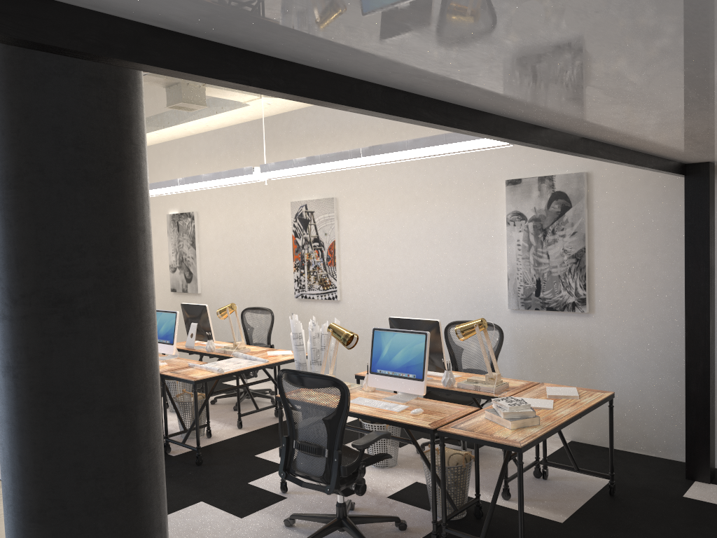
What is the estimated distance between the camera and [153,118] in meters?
6.79

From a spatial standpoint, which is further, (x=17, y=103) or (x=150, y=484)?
(x=150, y=484)

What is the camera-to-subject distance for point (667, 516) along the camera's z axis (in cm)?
395

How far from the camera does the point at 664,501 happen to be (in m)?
4.18

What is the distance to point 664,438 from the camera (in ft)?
16.3

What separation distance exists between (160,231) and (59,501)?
8.13 m

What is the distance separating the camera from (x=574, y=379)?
5.42 metres

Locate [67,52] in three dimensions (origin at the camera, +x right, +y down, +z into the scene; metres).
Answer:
(-0.55, -0.43, 1.18)

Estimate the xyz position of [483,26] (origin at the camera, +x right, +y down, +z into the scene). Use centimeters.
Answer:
(28, -56, 137)

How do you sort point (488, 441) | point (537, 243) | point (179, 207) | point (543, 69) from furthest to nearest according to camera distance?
point (179, 207)
point (537, 243)
point (488, 441)
point (543, 69)

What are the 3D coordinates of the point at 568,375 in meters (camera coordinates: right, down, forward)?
(1.84, 0.85, 5.45)

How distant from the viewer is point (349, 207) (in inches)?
276

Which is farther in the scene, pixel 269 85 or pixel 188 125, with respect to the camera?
pixel 188 125

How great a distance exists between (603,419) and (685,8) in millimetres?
4567

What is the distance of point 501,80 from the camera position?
185 centimetres

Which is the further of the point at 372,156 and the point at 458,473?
the point at 372,156

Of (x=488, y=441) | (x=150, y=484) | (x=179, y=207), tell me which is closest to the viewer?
(x=150, y=484)

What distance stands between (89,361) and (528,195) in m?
4.39

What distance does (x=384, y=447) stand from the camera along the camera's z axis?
492 centimetres

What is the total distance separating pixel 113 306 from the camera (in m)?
2.00

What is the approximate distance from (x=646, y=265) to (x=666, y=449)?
1472mm

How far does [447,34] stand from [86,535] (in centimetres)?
183

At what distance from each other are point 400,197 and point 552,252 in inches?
70.1
